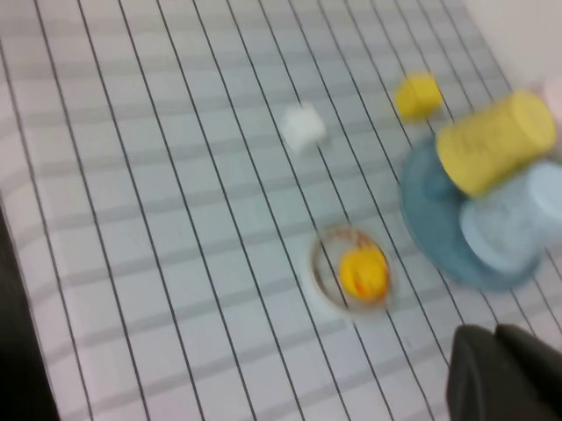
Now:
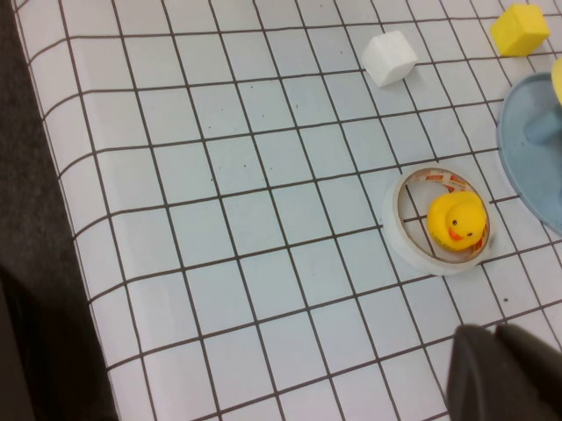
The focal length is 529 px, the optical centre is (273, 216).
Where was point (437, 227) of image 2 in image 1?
[346, 279]
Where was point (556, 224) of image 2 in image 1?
[450, 269]
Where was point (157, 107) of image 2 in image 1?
[102, 184]
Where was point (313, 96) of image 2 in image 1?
[240, 169]
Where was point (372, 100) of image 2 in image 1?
[291, 169]
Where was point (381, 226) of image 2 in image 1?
[299, 280]
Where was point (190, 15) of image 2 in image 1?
[130, 102]
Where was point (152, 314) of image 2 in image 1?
[98, 371]
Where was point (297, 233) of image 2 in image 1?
[226, 291]
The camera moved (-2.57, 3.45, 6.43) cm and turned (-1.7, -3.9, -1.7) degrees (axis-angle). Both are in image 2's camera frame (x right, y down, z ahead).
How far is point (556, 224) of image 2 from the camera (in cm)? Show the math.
In image 1: (450, 269)
Lens distortion: small
Corrected for the turn = (450, 269) rotated by (1.7, 3.9, 1.7) degrees = (489, 260)
Disparity in x = 489 - 556 = -67 px
Pixels from centre = 489 - 273 = 216 px
Depth = (focal length * move right - pixels from centre * move ahead) / disparity = (529 * (-2.57) - 216 * 6.43) / (-67) = (-1359.53 - 1388.88) / (-67) = -2748.41 / (-67) = 41.0 cm
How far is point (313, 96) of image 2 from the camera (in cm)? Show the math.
In image 1: (240, 169)
Lens distortion: small
Corrected for the turn = (240, 169) rotated by (1.7, 3.9, 1.7) degrees = (278, 153)
Disparity in y = 153 - 96 = 57 px
Pixels from centre = 153 - 216 = -63 px
Depth = (focal length * move down - pixels from centre * move ahead) / disparity = (529 * 3.45 - (-63) * 6.43) / 57 = (1825.05 - (-405.09)) / 57 = 2230.14 / 57 = 39.1 cm
